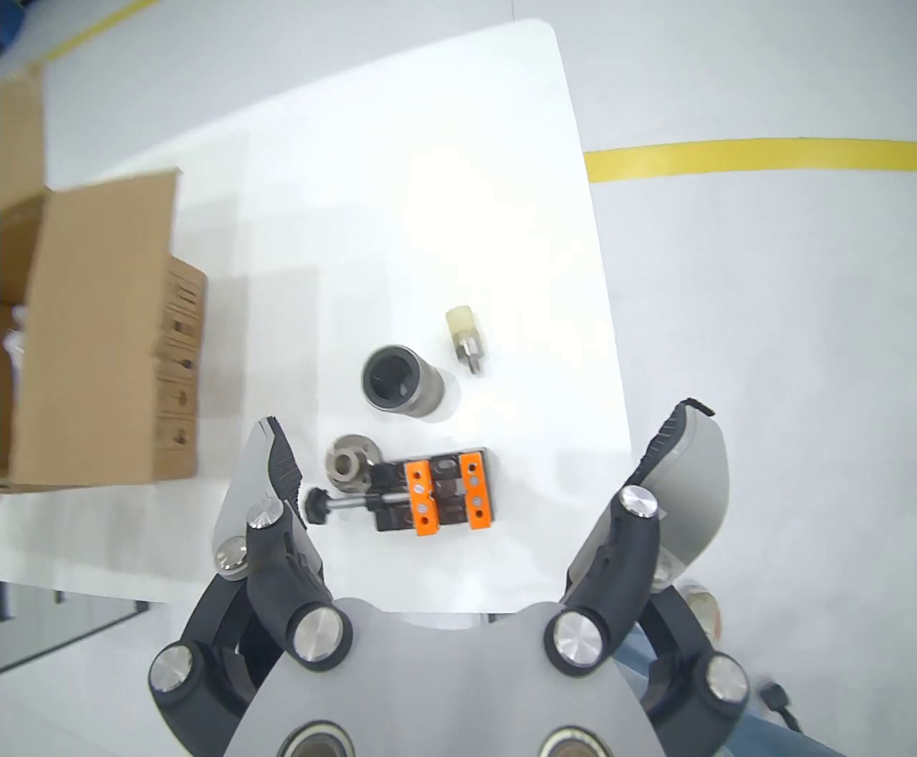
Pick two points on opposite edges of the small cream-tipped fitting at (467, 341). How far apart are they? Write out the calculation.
Real size: about 6.4 cm
Endpoints: (457, 307), (477, 374)
Size in the image = sqrt((477 - 457)^2 + (374 - 307)^2) = 70 px
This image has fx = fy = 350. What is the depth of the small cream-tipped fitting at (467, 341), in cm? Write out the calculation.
Distance from the camera = focal length * real size / size in the image = 350 * 6.4 / 70 = 32.0 cm
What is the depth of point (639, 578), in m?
0.069
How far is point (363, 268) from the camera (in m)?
0.359
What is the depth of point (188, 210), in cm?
42.8
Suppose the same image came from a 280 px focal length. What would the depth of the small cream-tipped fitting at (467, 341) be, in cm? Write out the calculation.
Distance from the camera = focal length * real size / size in the image = 280 * 6.4 / 70 = 25.6 cm
